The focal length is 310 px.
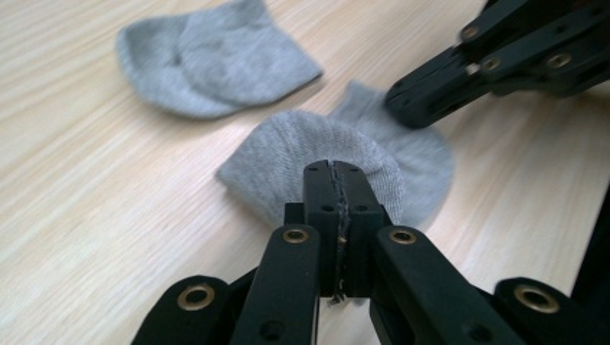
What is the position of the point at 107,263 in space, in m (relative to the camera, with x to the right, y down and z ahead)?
(-0.080, 0.037, 0.125)

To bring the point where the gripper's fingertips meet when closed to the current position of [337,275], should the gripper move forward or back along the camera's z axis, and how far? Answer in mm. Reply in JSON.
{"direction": "back", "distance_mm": 33}

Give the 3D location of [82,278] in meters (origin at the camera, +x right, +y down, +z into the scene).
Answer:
(-0.087, 0.041, 0.122)

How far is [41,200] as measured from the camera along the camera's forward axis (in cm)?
13.5

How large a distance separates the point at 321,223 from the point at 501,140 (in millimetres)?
146

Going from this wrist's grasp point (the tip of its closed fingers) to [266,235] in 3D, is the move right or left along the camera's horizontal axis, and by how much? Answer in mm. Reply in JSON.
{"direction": "left", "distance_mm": 26}

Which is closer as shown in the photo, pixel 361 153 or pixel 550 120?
pixel 361 153

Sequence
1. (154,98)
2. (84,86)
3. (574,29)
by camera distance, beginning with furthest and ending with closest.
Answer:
(84,86), (154,98), (574,29)

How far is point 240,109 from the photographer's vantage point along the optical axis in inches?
6.43

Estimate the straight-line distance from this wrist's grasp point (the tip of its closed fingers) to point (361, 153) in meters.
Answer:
0.019

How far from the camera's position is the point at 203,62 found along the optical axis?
156 mm

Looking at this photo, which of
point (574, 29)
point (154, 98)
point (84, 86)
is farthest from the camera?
point (84, 86)

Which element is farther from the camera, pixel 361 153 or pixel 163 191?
pixel 163 191

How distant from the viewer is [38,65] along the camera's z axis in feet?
0.554

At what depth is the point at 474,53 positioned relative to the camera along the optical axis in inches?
5.70

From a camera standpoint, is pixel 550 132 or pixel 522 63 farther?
pixel 550 132

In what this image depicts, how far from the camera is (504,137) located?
0.573 ft

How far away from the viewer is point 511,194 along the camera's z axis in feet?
0.517

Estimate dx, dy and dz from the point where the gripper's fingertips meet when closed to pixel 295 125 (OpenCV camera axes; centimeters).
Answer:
(-1.3, -2.5, 0.3)

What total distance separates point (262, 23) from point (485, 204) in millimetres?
157

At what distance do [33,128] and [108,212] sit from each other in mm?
62

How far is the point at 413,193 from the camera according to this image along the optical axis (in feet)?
0.476

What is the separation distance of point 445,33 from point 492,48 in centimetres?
7.8

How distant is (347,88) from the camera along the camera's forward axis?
17.8cm

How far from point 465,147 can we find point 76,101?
20.6 centimetres

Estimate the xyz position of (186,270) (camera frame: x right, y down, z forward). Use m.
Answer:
(-0.048, 0.040, 0.126)
